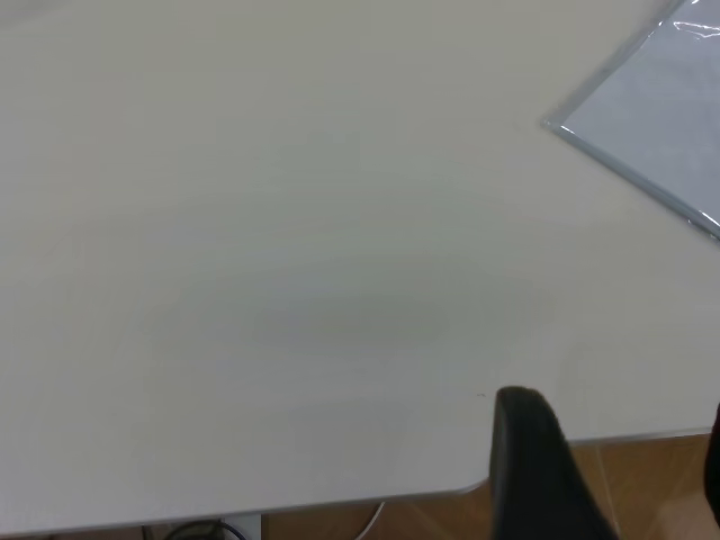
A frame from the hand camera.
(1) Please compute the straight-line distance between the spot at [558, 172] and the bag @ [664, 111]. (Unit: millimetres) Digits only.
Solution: 109
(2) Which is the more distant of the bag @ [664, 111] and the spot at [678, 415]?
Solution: bag @ [664, 111]
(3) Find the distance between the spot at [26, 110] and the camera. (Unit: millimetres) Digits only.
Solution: 570
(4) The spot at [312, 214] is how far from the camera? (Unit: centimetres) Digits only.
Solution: 52.9
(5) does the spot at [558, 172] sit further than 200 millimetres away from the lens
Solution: Yes.
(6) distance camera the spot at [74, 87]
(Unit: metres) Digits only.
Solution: 0.580
